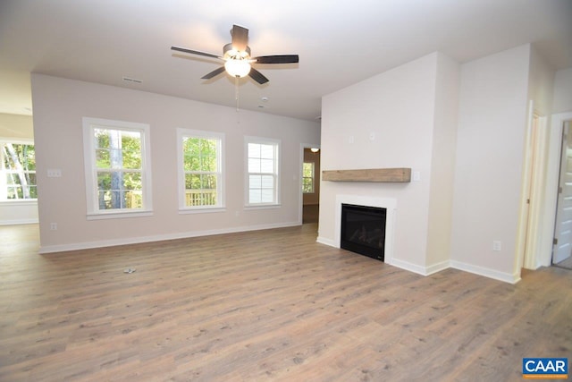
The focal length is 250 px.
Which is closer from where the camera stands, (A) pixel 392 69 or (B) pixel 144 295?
(B) pixel 144 295

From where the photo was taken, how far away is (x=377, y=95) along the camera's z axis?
12.2 ft

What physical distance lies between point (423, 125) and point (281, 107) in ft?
10.4

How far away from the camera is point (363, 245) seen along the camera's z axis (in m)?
4.04

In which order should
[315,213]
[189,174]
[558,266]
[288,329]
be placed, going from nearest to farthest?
[288,329]
[558,266]
[189,174]
[315,213]

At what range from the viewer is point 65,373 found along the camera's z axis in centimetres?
156

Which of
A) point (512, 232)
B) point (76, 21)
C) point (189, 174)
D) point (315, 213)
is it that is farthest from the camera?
point (315, 213)

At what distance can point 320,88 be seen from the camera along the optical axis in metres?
4.26

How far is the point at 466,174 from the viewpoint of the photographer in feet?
10.9

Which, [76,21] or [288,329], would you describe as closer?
[288,329]

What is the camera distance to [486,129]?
3.14m

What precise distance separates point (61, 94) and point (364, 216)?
17.4ft

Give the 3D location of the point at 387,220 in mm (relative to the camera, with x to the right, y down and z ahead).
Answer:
(1498, 436, 3637)

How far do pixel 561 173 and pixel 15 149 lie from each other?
1143cm

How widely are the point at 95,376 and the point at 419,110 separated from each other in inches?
159

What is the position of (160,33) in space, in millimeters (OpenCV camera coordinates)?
(-1369, -1714, 2684)

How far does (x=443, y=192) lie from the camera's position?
332cm

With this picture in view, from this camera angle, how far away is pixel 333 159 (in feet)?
14.8

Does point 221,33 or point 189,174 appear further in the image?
point 189,174

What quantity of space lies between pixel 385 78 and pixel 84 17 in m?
3.63

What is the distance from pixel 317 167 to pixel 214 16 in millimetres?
9225

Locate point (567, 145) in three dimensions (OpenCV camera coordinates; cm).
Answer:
(398, -64, 348)

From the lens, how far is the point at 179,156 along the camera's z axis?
16.4 feet
